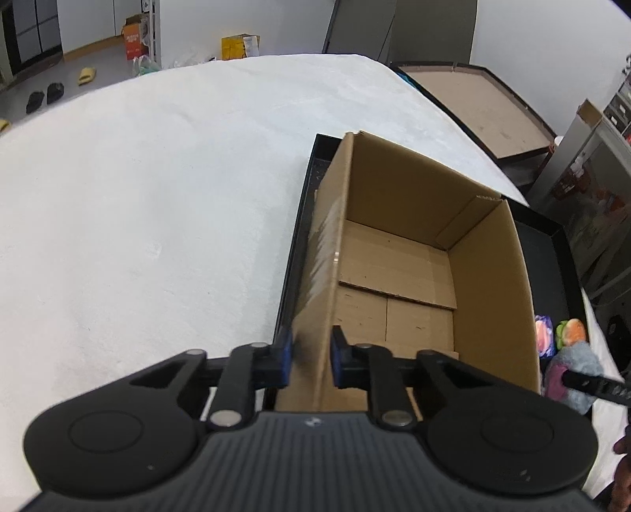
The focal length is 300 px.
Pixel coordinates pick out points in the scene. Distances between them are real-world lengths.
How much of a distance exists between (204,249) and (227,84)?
32.1 cm

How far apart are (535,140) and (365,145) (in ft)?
2.22

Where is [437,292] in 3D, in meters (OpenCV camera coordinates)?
(0.114, 0.027, 0.247)

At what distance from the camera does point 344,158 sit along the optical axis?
0.17 m

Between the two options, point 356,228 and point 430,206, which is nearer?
point 430,206

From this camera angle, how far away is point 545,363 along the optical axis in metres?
0.24

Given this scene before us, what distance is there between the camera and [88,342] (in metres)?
0.18

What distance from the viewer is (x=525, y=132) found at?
0.55 meters

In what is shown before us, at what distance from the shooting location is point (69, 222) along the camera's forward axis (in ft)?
0.74

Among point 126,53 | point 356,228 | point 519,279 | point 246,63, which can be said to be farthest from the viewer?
point 126,53

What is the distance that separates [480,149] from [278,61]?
0.41 metres

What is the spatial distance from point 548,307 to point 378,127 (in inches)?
13.89

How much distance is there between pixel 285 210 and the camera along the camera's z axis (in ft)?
0.93

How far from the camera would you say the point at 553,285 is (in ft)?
1.01

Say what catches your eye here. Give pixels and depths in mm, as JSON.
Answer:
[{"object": "cardboard box", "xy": [398, 276], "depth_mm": 247}, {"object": "white fleecy cover", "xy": [138, 217], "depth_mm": 248}]

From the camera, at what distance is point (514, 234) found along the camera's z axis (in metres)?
0.19

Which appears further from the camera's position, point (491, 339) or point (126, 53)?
point (126, 53)

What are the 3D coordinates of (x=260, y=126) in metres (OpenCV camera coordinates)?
(-0.066, -0.176, 0.350)
